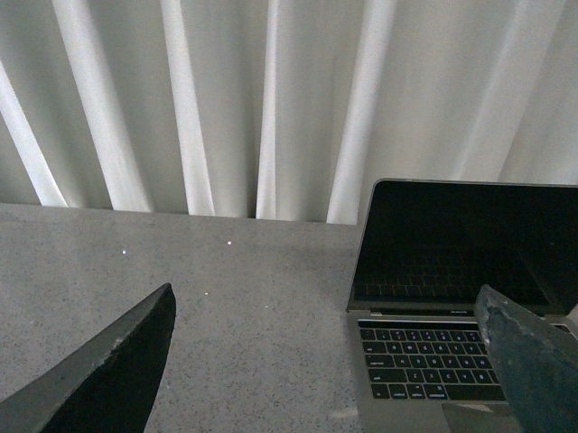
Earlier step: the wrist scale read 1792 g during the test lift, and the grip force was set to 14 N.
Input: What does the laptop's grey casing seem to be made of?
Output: Metal
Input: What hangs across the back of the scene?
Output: A white curtain
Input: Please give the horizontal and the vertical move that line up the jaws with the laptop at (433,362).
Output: Go 16.0 centimetres right and 27.9 centimetres down.
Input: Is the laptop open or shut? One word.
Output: Open
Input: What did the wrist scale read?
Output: The wrist scale read 1792 g.
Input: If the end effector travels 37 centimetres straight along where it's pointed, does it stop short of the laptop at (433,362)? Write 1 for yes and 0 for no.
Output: 0
